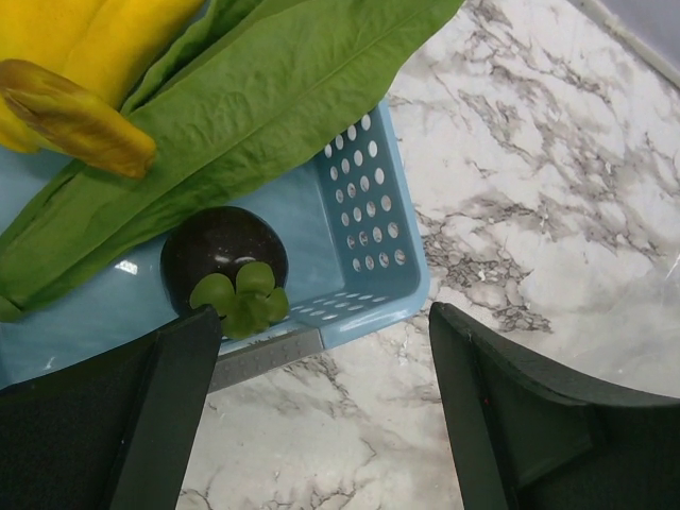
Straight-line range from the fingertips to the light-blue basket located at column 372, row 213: ten centimetres.
